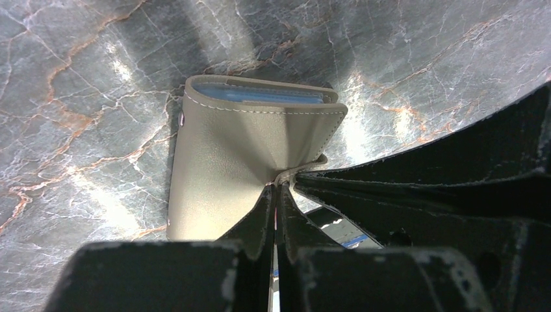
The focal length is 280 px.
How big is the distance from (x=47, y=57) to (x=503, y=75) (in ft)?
0.792

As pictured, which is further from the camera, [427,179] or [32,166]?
[32,166]

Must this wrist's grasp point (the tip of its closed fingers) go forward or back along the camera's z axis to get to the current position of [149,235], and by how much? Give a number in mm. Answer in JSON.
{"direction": "forward", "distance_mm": 26}

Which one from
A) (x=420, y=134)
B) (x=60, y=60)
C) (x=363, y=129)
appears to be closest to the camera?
(x=60, y=60)

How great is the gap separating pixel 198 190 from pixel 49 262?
10.4cm

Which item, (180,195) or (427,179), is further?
(180,195)

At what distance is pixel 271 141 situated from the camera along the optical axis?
126mm

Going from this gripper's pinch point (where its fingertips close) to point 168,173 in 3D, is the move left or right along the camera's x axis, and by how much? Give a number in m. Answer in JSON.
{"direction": "left", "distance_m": 0.055}

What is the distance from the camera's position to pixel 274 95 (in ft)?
0.402

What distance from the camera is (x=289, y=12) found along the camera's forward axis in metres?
0.106

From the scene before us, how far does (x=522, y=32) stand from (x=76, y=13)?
0.215 metres

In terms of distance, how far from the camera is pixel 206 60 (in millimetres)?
108

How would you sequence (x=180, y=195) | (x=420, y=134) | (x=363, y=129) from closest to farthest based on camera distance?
(x=180, y=195), (x=363, y=129), (x=420, y=134)

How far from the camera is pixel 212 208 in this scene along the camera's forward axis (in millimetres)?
154

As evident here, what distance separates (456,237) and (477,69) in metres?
0.147

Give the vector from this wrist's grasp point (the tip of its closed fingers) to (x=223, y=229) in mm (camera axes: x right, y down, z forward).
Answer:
(-32, 25, 20)

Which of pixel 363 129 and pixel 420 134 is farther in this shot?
pixel 420 134

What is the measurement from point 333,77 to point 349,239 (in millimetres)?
207

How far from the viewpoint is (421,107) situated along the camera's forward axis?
0.177 metres

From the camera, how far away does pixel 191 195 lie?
0.476 ft

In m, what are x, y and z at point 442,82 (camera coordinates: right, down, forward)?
(0.096, -0.045, 0.166)

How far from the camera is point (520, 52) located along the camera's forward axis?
171mm

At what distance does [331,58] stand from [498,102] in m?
0.157

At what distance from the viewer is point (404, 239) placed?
0.087 metres

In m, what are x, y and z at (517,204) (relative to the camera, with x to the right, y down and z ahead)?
(0.054, 0.011, 0.063)

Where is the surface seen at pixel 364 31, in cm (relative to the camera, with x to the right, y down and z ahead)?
(3.7, -5.5, 12.3)

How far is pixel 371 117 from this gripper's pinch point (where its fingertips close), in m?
0.073
